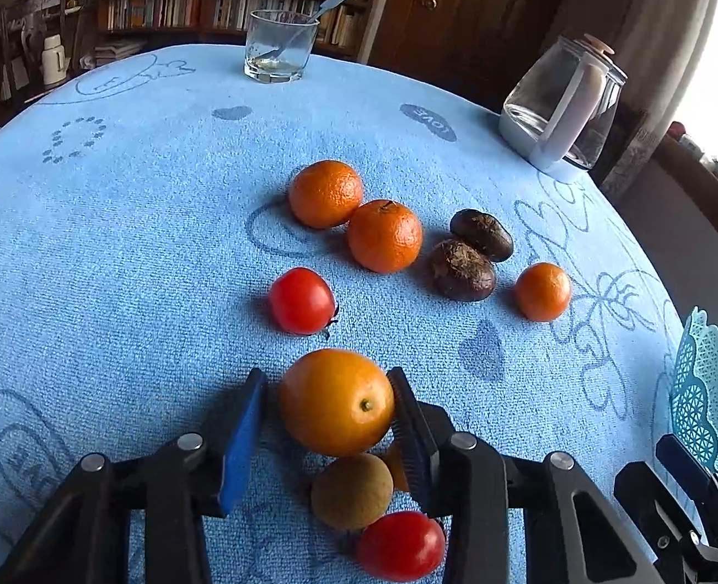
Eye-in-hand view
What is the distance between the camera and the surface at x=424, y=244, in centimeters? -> Maybe 20.5 cm.
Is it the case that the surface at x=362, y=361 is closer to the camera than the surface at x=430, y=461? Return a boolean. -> false
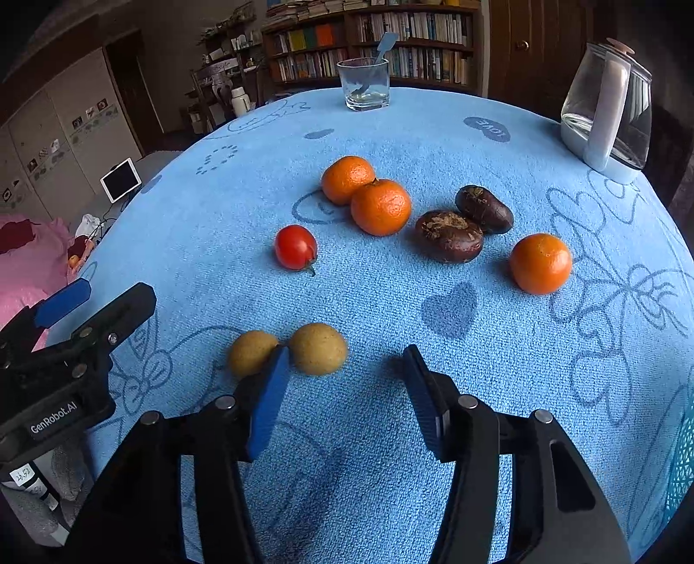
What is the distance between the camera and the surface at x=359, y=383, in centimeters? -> Maybe 12.1 cm.
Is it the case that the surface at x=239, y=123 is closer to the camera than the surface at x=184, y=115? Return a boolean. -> true
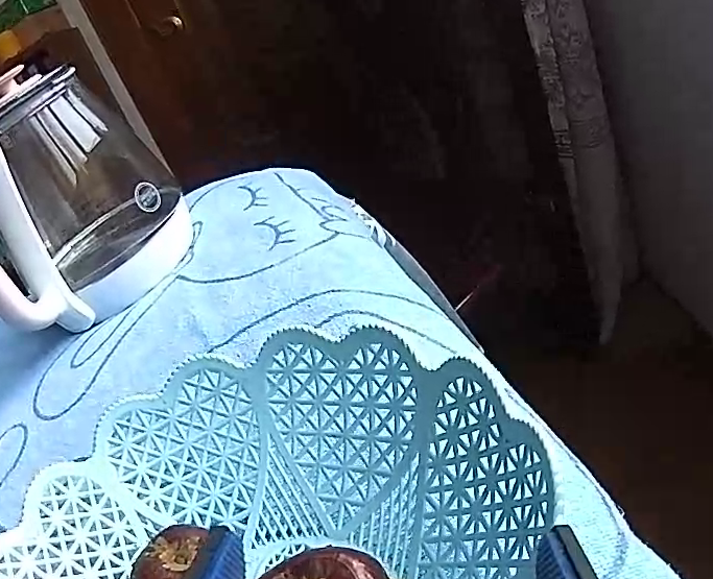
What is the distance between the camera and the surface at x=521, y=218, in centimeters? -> Maybe 121.6 cm.
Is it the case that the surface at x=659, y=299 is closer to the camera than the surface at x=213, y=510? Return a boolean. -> false
